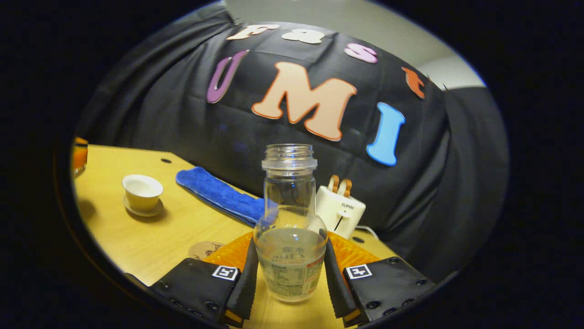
> Tell me the distance from the viewpoint to the spot at [179, 164].
0.561 meters
> Tell me the distance from the viewpoint to the spot at [328, 172].
0.623 meters
> Tell me the distance from the viewpoint to the spot at [362, 173].
0.610 meters
> Tell me the distance from the viewpoint to the spot at [200, 106].
0.553 meters
